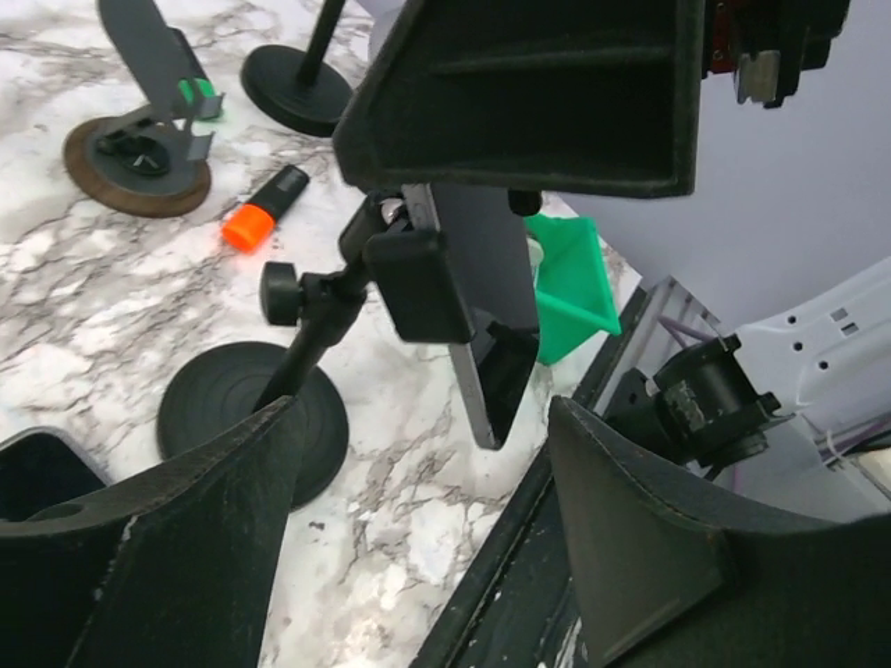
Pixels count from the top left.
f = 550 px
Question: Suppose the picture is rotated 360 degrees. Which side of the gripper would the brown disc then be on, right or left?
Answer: left

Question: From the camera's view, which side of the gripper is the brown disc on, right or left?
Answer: left

